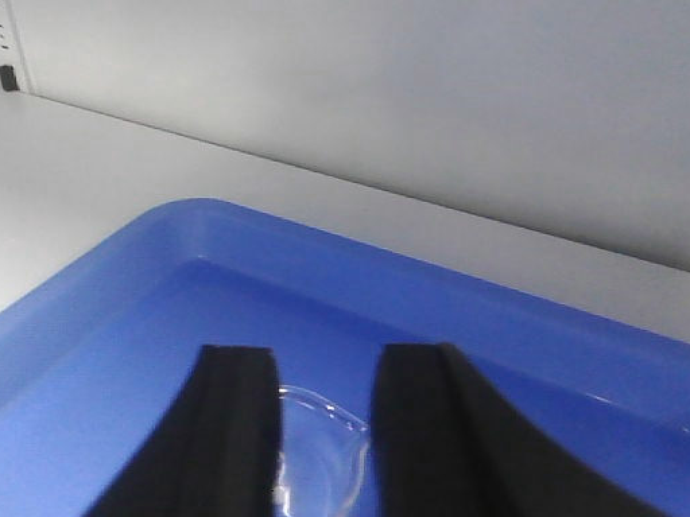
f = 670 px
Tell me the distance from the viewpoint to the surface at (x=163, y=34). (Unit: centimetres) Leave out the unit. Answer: 50
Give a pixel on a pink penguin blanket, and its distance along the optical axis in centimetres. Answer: not in this picture
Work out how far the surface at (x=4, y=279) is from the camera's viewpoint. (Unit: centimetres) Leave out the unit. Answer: 39
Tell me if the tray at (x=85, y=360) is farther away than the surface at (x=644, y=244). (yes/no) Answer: no
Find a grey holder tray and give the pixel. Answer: not found
